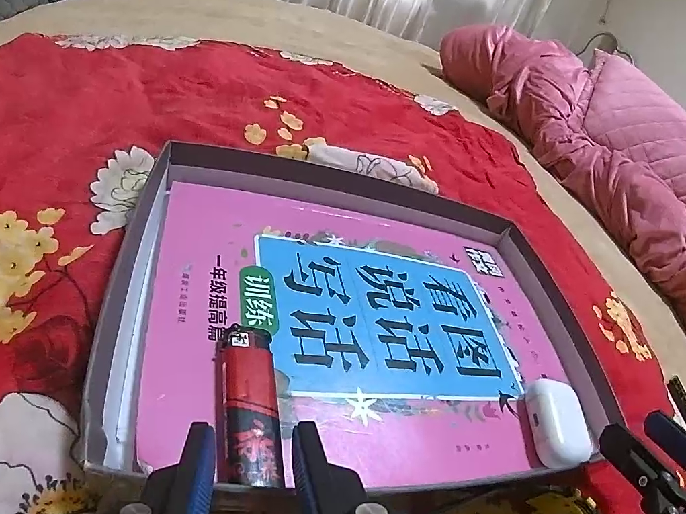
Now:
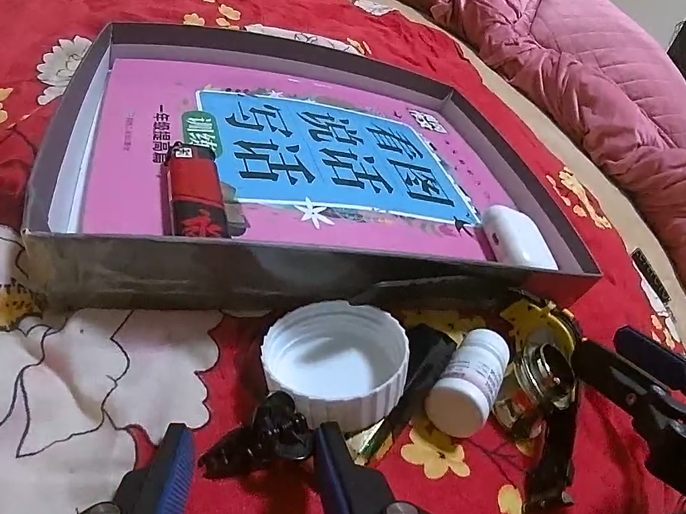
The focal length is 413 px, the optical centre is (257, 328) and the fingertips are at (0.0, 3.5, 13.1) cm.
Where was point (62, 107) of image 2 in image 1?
[117, 265]
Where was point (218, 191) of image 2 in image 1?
[272, 388]
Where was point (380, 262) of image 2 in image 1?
[421, 496]
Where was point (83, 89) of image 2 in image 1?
[139, 235]
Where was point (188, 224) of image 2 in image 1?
[241, 438]
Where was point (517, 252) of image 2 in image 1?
[554, 437]
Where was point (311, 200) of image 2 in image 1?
[362, 391]
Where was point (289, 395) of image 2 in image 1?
out of view
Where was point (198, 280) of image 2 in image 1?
[247, 503]
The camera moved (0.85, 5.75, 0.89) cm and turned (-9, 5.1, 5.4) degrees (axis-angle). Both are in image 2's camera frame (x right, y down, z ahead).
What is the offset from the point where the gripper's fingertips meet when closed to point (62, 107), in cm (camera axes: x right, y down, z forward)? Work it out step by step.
Same point in image 1: (117, 265)
Lens distortion: too large to triangulate
Depth ≈ 14.9 cm
Right of the camera ≈ -8.7 cm
Down from the camera ≈ -9.8 cm
From the fingertips = (right, down, depth) − fingertips = (-8.7, -9.8, 14.9) − (0.0, 3.5, 13.1) = (-8.7, -13.3, 1.8) cm
Between the fingers? no
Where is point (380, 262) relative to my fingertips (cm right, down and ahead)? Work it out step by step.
Same point in image 1: (421, 496)
Lens distortion: too large to triangulate
Depth ≈ 14.3 cm
Right of the camera ≈ 4.5 cm
Down from the camera ≈ -2.4 cm
From the fingertips = (right, down, depth) − fingertips = (4.5, -2.4, 14.3) − (0.0, 3.5, 13.1) = (4.5, -5.9, 1.2) cm
Between the fingers? no
